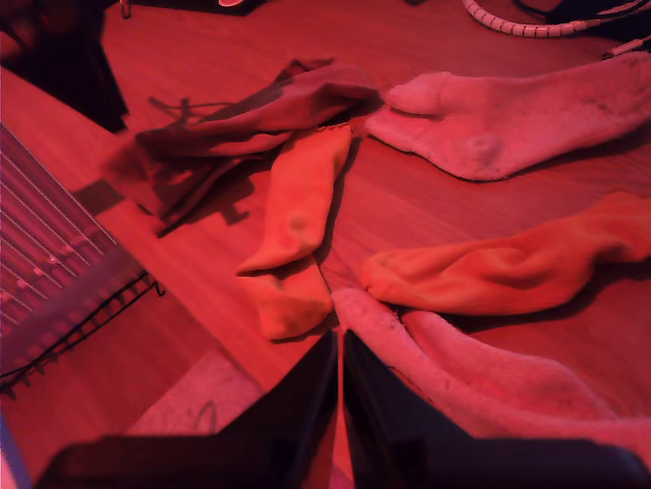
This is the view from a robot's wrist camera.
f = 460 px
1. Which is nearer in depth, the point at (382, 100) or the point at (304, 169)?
the point at (304, 169)
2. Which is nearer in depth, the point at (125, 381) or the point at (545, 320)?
the point at (545, 320)
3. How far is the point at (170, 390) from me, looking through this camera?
~117.6 centimetres
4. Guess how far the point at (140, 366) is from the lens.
~124.9 centimetres
